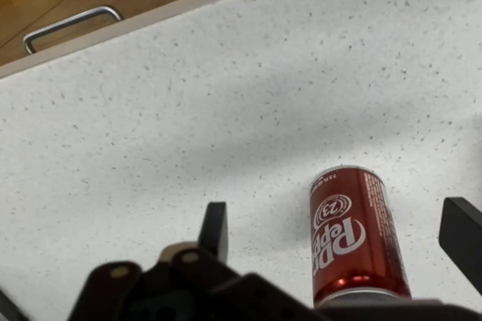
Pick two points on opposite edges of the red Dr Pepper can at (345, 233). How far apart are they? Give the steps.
Physical span ~ 5.2 cm
Edges: (311, 237), (394, 229)
Span in pixels = sqrt((394 - 311)**2 + (237 - 229)**2) = 83 px
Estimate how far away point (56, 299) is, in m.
0.451
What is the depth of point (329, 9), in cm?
22.0
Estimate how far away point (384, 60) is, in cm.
23.7
